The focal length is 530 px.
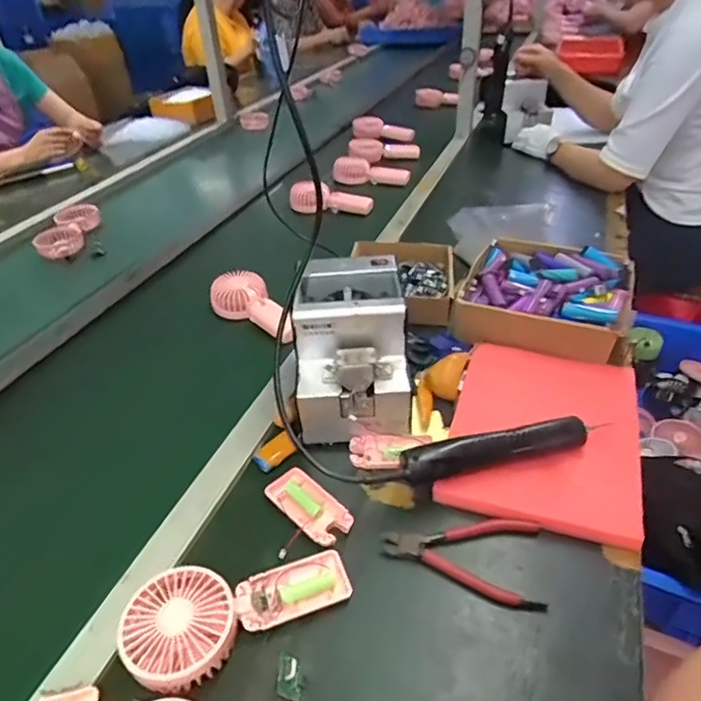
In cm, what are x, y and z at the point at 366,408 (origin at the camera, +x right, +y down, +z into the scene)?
(1.7, 6.2, 57.0)

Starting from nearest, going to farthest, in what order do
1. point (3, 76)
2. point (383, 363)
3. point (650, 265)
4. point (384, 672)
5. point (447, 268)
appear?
point (384, 672), point (383, 363), point (447, 268), point (650, 265), point (3, 76)

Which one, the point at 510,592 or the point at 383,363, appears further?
the point at 383,363

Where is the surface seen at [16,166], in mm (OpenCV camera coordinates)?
(-825, -454, 1311)

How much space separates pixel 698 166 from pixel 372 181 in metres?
0.63

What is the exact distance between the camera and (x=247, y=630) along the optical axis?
0.44 m

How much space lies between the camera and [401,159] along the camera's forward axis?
126.9 cm

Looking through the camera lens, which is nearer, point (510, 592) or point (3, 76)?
point (510, 592)

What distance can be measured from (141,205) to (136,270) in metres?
0.74

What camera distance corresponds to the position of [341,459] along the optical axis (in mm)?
601

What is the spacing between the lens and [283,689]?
15.90 inches

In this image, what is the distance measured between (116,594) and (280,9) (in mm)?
2112

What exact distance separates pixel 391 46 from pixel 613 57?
0.94 metres

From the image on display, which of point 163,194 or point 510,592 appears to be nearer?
point 510,592

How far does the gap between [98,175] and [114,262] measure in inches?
14.94

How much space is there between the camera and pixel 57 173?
128.7 cm

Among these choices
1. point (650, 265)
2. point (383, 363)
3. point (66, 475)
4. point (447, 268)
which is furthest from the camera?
point (650, 265)

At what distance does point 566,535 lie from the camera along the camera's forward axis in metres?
0.50

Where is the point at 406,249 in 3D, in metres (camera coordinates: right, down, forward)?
(0.087, -0.157, 0.830)

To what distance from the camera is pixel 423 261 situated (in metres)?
0.84

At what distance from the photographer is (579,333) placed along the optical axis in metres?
0.65

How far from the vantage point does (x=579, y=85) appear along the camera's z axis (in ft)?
4.08

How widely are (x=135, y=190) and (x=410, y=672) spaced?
4.963 ft
